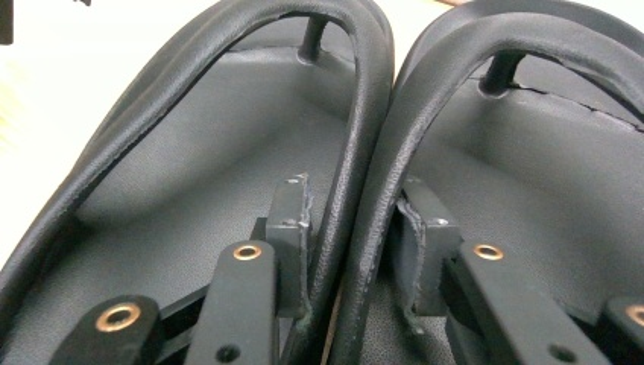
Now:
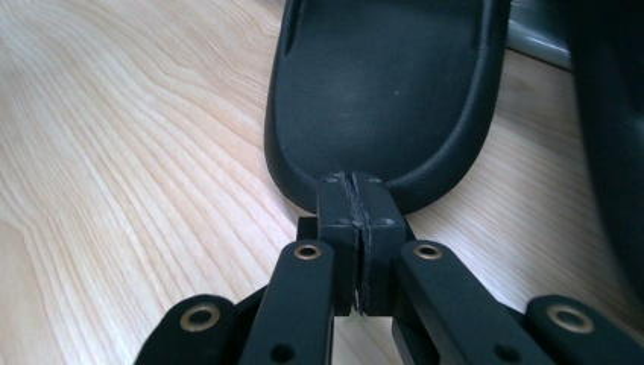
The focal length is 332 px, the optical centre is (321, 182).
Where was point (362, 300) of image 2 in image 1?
on the gripper
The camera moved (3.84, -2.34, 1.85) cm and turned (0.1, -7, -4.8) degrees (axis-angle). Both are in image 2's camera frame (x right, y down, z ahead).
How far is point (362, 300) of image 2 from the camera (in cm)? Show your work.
In image 1: it moves with the camera, so can't triangulate
Depth by eye ≈ 8.0 cm
